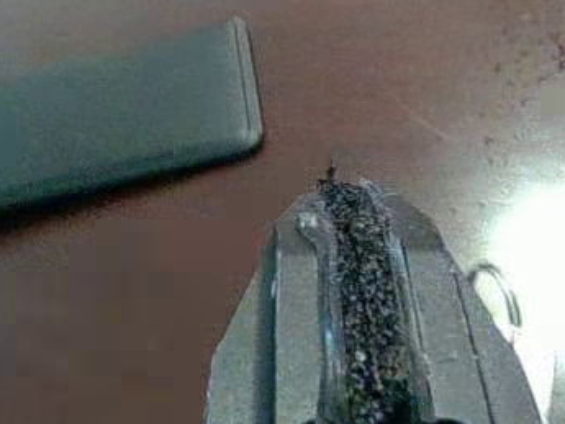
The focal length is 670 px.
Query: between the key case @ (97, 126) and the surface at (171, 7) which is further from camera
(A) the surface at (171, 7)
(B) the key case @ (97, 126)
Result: A
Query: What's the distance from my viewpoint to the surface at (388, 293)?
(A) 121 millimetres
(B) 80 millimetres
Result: B
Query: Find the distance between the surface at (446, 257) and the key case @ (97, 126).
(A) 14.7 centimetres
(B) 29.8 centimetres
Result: A
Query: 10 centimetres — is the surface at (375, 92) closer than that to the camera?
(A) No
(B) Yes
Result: A
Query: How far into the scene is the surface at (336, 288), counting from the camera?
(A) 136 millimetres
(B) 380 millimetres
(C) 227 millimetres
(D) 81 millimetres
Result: D
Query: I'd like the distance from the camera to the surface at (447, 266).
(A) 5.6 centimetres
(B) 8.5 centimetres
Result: B
